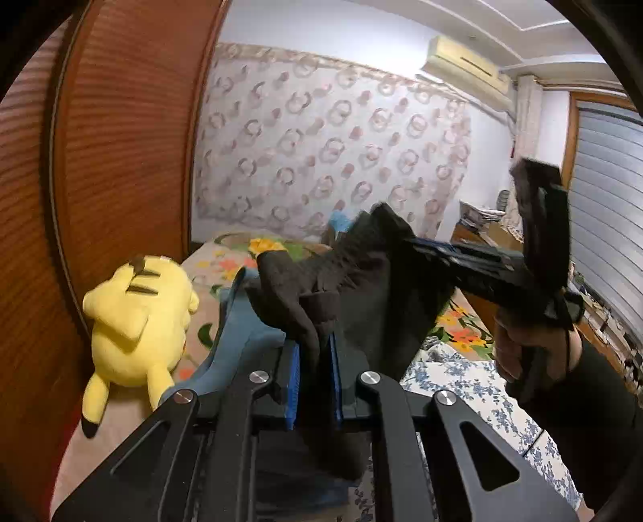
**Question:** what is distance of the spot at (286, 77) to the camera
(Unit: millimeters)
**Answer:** 1424 mm

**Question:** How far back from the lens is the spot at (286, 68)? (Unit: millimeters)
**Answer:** 1384 mm

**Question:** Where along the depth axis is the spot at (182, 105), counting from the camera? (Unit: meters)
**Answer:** 0.678 m

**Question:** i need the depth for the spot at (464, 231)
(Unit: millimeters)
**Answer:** 1906 mm

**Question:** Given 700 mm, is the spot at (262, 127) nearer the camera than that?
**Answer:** no

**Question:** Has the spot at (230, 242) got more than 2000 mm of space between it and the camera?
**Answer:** no

